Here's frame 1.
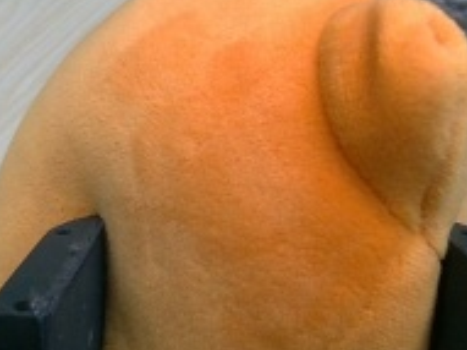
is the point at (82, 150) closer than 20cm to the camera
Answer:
Yes
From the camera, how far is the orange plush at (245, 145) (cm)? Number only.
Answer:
7.9
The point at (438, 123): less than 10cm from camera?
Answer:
Yes
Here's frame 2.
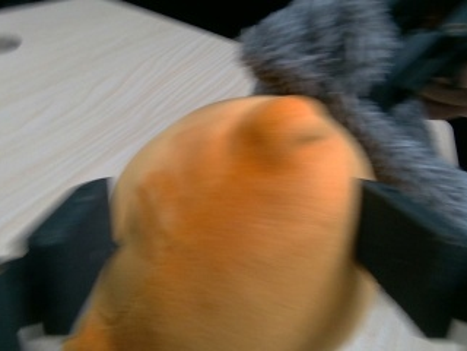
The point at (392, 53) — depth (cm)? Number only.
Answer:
12.4
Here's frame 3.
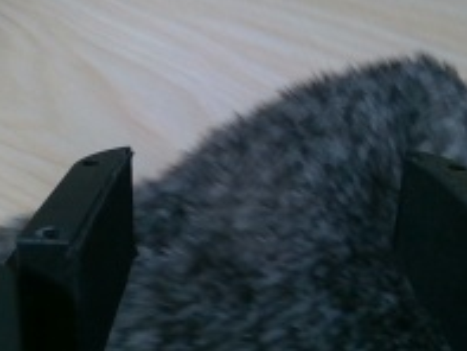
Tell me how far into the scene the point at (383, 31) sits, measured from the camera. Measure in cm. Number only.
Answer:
16.5
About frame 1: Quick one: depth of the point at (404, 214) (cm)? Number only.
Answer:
8.0
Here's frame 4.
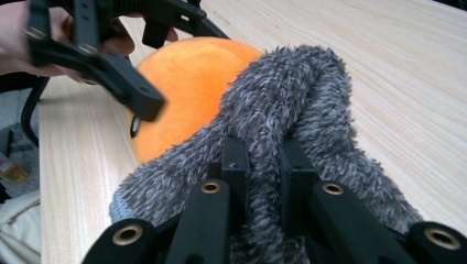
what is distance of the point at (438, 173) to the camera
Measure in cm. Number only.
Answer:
19.6
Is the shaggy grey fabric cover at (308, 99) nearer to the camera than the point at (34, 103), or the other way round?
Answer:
shaggy grey fabric cover at (308, 99)
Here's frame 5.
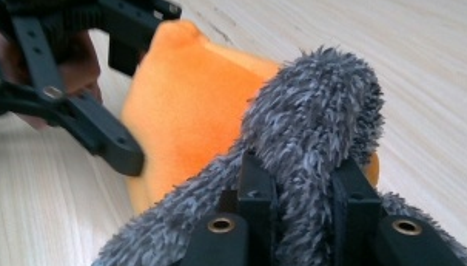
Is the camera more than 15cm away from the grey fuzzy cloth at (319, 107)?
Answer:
No
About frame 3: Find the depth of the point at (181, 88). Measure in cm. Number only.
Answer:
16.1
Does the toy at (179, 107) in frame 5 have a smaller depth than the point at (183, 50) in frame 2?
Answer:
Yes
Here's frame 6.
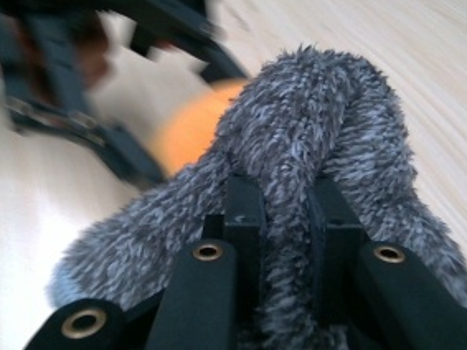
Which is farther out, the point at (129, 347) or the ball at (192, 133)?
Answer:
ball at (192, 133)
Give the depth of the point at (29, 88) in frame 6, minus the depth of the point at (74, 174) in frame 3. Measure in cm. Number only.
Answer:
4.9
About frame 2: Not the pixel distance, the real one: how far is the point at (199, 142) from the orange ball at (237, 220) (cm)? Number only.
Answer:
2.5
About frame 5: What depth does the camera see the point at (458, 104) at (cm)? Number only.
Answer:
28.6
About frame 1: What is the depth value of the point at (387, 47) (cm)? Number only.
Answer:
7.6
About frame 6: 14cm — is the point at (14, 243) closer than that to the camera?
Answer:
No
